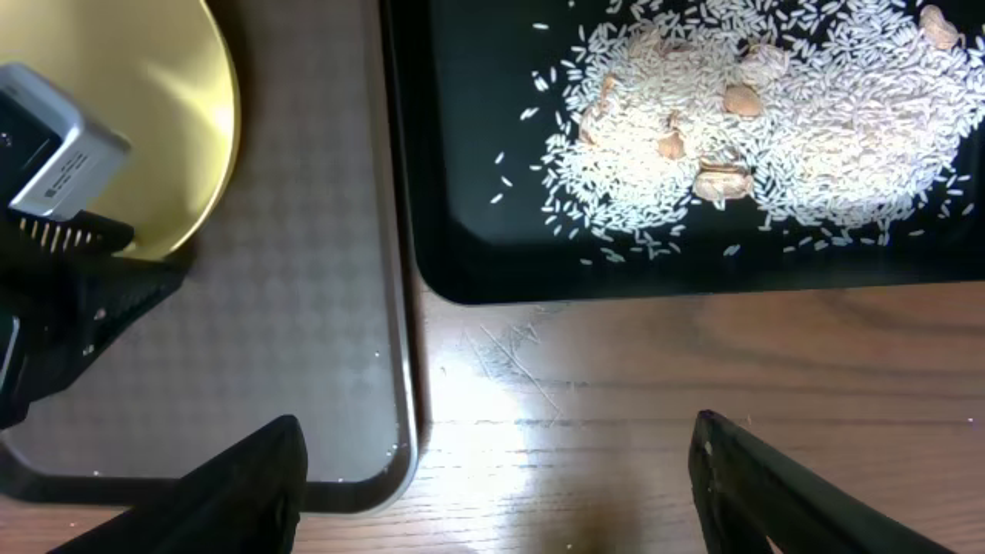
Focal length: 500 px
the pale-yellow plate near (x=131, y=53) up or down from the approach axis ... up
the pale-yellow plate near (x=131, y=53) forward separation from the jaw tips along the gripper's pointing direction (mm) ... 218
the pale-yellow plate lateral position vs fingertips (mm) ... 193 left
